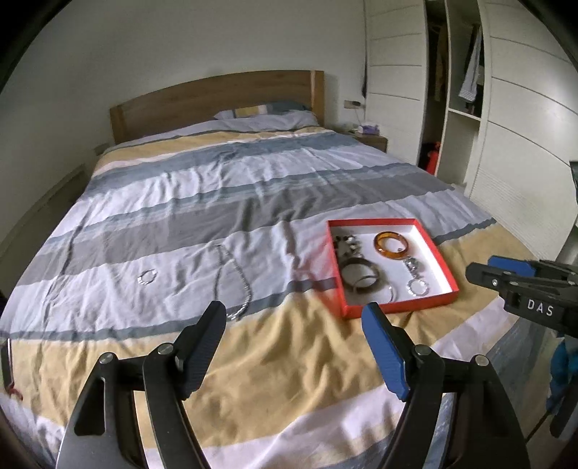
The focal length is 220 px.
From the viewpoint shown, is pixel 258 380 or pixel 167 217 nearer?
pixel 258 380

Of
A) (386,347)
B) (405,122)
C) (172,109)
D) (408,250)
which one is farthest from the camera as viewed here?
(405,122)

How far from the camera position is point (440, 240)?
0.421 metres

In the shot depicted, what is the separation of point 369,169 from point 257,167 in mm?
421

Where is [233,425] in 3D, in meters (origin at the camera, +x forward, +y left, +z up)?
(0.181, 0.068, -0.201)

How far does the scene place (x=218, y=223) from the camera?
496mm

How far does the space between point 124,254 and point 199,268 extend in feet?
0.741

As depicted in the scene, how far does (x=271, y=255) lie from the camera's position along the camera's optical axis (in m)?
0.414

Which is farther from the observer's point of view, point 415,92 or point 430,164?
point 430,164

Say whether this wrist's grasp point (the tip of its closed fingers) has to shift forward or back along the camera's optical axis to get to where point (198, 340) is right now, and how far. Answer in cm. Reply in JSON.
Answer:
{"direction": "back", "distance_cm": 5.2}

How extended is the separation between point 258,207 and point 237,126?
1.125 m

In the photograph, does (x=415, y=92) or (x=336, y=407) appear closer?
(x=336, y=407)

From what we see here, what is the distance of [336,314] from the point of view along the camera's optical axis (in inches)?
12.00

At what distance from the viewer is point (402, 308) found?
0.297m

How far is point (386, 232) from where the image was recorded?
1.444 ft

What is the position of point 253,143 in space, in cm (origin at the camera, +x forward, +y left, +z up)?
(114.3, 22.8, 57.7)

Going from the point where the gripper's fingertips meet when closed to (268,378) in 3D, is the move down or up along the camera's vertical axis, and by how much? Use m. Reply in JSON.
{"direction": "down", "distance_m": 0.122}

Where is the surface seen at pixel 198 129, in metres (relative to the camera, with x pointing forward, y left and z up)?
(1.266, 0.646, 0.790)

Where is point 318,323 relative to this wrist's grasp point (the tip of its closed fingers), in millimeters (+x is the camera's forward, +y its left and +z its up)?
(160, -33, -72)

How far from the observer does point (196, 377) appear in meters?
0.069

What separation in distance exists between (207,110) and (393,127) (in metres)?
1.551

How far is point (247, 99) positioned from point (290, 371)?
1.855m

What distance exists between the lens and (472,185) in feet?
3.438

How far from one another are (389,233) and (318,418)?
37.5cm

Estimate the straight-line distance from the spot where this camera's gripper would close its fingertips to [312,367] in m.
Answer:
0.161

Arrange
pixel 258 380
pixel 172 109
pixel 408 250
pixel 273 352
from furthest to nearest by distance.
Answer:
pixel 172 109, pixel 408 250, pixel 273 352, pixel 258 380

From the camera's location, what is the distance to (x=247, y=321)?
30.0 cm
